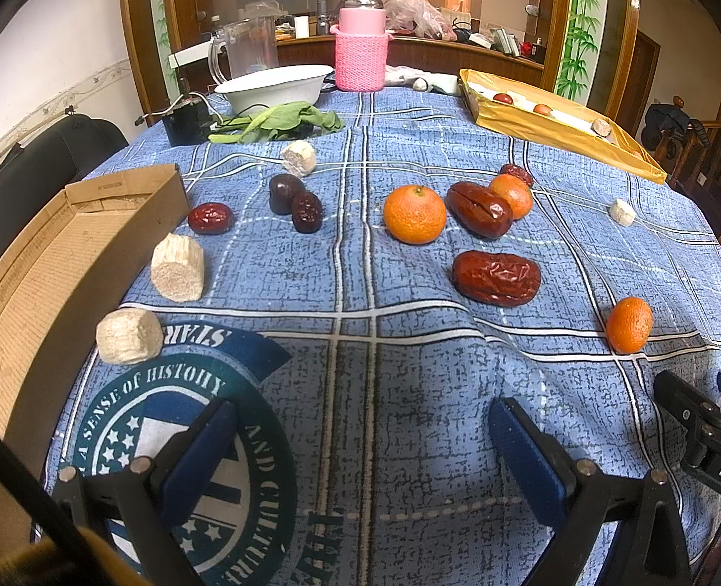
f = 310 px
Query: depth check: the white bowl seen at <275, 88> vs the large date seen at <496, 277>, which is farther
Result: The white bowl lies farther out.
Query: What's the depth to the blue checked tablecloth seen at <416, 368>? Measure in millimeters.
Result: Somewhere near 116 millimeters.
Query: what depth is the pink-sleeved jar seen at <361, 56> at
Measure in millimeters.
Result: That's 341 millimeters.
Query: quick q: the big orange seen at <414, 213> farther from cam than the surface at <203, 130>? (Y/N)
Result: N.
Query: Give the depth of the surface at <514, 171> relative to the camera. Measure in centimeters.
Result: 20.3 centimeters from the camera.
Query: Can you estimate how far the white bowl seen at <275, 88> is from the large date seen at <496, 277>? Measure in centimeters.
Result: Roughly 29.9 centimeters.
